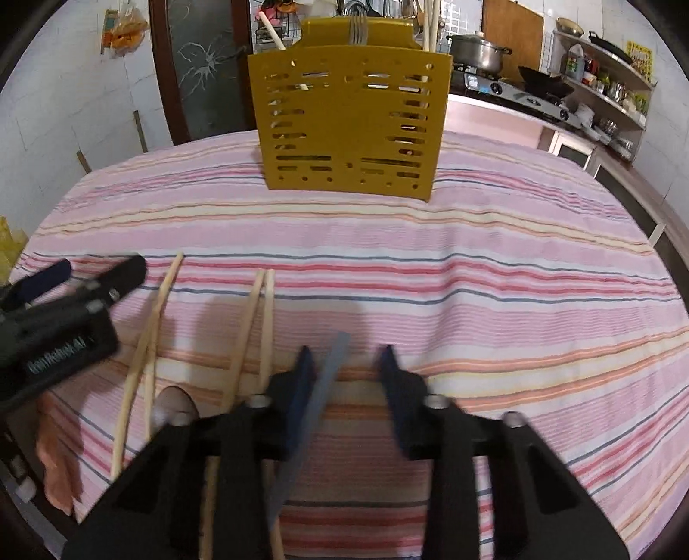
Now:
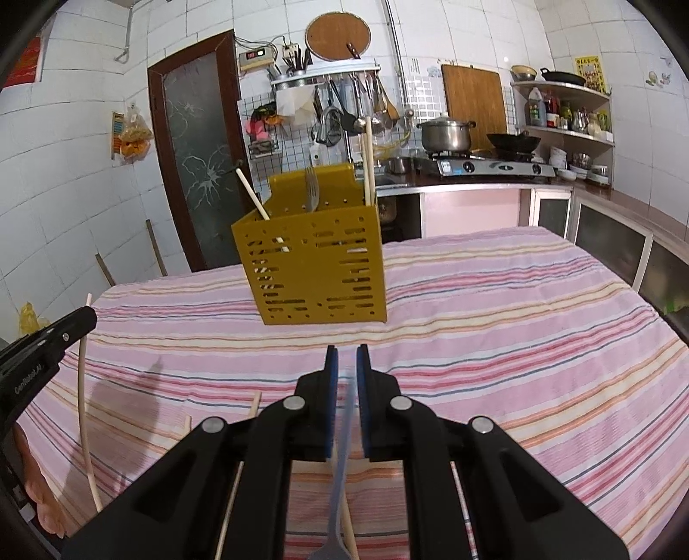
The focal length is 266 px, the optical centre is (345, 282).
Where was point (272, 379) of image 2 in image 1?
[280, 254]
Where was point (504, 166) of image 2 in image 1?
[532, 100]
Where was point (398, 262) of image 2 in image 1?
hidden
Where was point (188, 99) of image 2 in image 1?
out of view
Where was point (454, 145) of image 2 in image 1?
[485, 65]
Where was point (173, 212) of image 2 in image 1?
[164, 100]
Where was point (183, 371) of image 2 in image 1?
[158, 249]
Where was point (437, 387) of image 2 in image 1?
[505, 290]
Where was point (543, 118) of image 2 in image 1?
[579, 74]
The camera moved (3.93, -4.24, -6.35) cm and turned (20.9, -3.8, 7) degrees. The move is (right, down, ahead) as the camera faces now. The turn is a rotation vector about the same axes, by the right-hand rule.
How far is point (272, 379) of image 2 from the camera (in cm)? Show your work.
Same point in image 1: (280, 254)
Lens distortion: too large to triangulate
Depth by eye ≈ 22.9 cm
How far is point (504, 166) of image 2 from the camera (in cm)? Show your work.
Same point in image 1: (532, 100)
Lens distortion: too large to triangulate
Depth by eye ≈ 96.8 cm
